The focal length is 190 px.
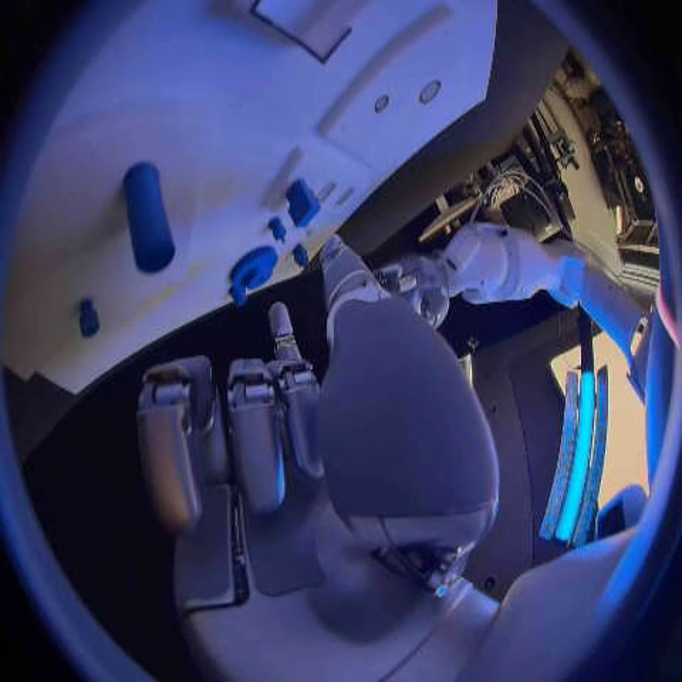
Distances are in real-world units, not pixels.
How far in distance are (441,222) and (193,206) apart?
1.68 m

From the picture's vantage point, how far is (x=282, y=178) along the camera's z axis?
0.12 meters

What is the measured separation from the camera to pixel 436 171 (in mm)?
273

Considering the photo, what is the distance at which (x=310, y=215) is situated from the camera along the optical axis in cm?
12.6

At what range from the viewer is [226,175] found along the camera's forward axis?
0.283 feet

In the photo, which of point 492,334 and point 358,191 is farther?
point 492,334

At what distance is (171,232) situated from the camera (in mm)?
87

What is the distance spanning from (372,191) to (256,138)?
193 mm

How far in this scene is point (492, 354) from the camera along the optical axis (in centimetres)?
219.6

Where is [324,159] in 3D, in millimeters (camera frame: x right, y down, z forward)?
(-8, -112, 124)

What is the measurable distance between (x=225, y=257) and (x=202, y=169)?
0.10m

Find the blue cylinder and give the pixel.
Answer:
[147, 216]

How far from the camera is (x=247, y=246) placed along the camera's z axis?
17.3 centimetres

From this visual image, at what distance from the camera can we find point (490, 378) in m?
2.07

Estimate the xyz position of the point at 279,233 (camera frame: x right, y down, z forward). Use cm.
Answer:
(-5.3, -8.1, 16.6)

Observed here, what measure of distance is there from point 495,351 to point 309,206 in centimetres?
307.4

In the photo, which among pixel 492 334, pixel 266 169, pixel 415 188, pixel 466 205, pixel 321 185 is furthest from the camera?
pixel 492 334

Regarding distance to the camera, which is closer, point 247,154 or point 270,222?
point 247,154
